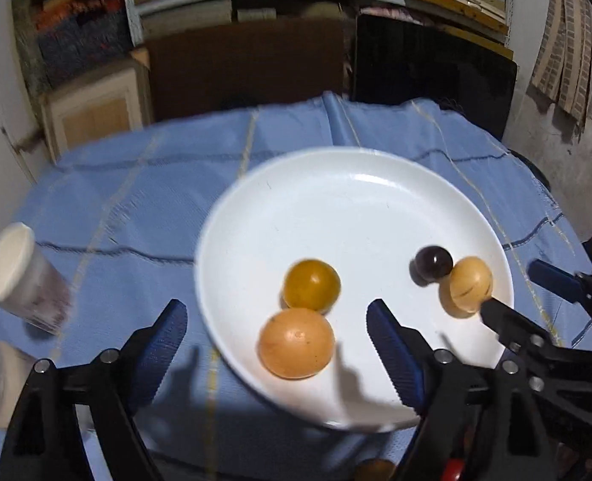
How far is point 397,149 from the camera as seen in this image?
333mm

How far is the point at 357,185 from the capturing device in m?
0.259

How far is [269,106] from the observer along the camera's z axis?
1021 millimetres

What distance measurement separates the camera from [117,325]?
16.6 centimetres

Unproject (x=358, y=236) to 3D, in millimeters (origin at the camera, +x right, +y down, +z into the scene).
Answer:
(55, -3, 227)

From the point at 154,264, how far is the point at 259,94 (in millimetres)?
1006

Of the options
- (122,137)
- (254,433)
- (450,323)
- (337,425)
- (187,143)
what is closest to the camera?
(337,425)

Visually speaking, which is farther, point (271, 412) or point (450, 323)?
point (450, 323)

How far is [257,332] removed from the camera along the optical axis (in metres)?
0.158

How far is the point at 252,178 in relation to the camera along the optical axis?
0.230m

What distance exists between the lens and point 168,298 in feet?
0.613

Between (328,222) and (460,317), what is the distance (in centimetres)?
14.3

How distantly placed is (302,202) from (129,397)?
215 millimetres

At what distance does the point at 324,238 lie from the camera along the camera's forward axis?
8.81 inches

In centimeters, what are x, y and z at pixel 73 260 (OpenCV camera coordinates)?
(-23.4, 2.3, 20.2)

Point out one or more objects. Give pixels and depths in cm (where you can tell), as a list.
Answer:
- small yellow-orange fruit (311, 286): 15.7 cm
- orange fruit (296, 342): 13.6 cm
- paper cup (20, 274)
- tan fruit (468, 284): 15.7 cm
- white plate (365, 192): 25.7 cm

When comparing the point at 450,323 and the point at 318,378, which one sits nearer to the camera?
the point at 318,378

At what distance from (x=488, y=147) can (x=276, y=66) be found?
0.884 m
